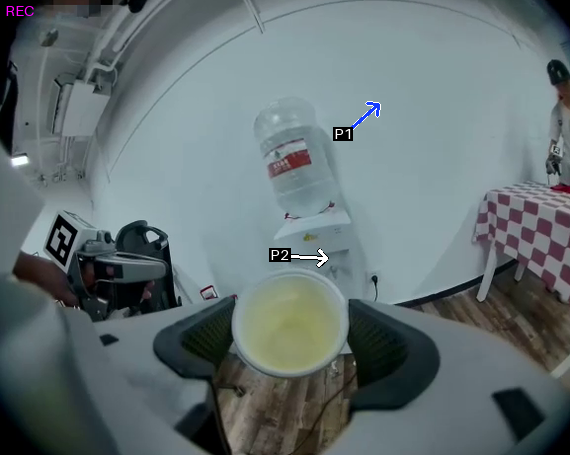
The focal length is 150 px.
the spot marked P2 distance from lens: 21 in.
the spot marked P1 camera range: 20 in.
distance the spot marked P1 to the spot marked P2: 30 in.
